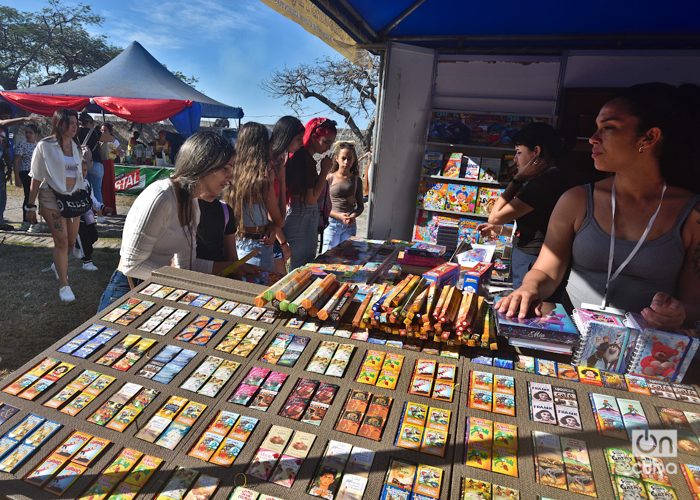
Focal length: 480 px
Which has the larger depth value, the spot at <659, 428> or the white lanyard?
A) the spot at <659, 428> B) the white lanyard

B

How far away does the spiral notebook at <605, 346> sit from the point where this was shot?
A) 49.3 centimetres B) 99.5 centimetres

B

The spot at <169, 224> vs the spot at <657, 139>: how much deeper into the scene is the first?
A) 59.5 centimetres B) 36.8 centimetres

B

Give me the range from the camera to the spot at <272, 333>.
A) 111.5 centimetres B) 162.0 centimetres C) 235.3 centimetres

A

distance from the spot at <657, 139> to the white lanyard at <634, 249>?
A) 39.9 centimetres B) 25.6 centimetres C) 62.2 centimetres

B

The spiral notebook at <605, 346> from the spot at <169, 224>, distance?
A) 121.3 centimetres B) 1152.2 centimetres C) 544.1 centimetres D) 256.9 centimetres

A

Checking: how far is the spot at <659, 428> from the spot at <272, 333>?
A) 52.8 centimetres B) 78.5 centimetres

B

